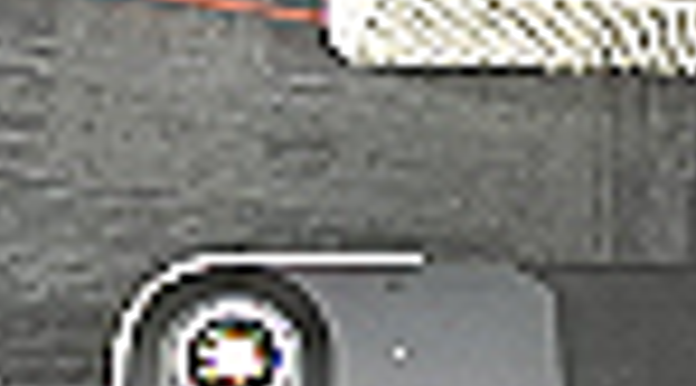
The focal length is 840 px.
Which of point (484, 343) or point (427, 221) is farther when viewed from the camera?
point (427, 221)

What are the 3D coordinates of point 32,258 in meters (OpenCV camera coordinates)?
(-0.237, 0.052, 0.682)

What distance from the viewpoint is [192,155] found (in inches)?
28.36

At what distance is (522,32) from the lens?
2.307 feet

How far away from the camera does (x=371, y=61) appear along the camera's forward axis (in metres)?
0.754

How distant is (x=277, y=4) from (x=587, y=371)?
436mm

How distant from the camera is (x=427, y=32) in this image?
70.0 cm

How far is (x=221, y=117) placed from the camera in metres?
0.732

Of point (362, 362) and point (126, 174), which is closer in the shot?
point (362, 362)

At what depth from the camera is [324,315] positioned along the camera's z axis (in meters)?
0.438

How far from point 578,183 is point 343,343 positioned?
1.330ft

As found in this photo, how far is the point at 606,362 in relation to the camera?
1.600 feet

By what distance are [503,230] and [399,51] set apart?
17.9 centimetres

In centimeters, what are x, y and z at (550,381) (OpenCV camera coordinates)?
(10.9, 10.1, 43.9)

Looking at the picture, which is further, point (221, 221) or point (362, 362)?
point (221, 221)

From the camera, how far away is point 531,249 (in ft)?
2.437

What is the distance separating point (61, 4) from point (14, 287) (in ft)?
0.758

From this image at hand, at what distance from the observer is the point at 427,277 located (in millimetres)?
454

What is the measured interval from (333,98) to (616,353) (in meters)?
0.359

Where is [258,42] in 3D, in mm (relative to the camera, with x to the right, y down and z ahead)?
(-72, -126, 752)

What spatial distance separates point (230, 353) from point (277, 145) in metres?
0.332
